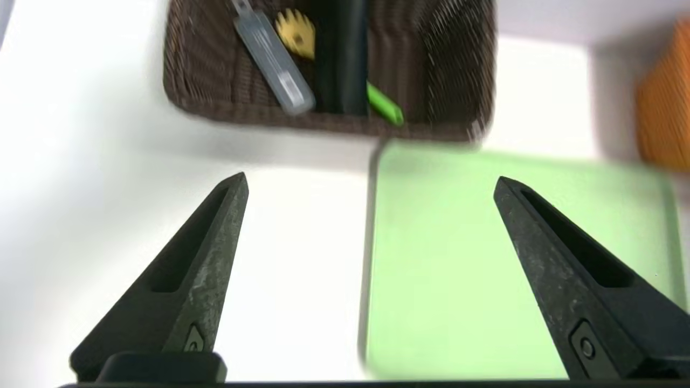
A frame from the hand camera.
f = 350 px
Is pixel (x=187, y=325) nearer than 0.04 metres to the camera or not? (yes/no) no
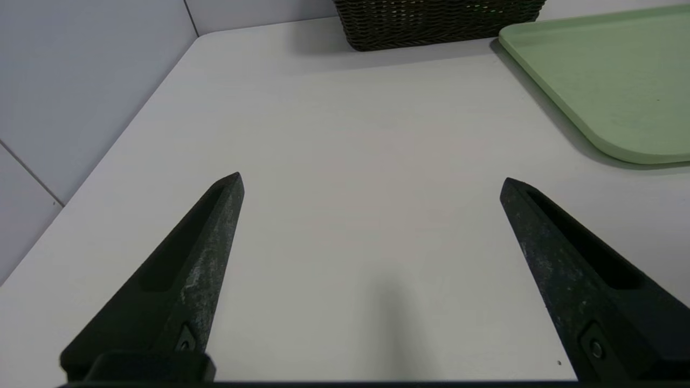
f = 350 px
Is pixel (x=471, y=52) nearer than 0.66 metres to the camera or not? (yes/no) yes
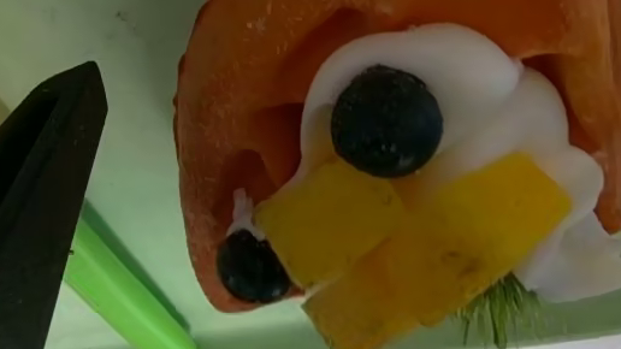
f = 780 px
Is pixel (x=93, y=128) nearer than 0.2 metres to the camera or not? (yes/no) yes
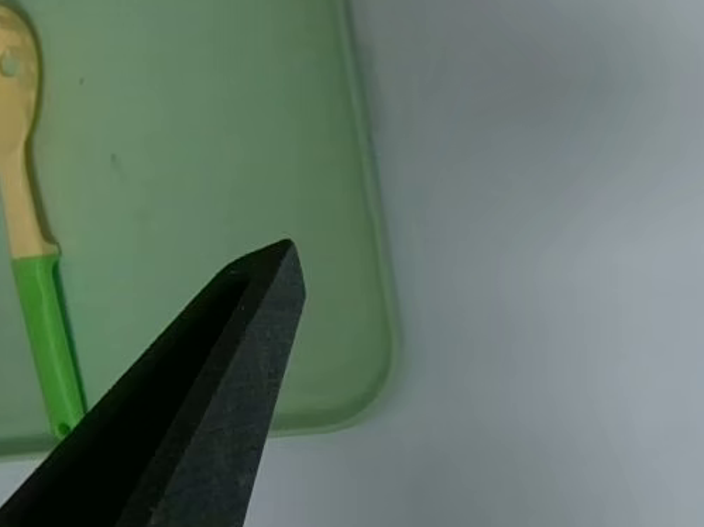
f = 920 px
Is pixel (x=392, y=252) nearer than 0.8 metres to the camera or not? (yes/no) yes
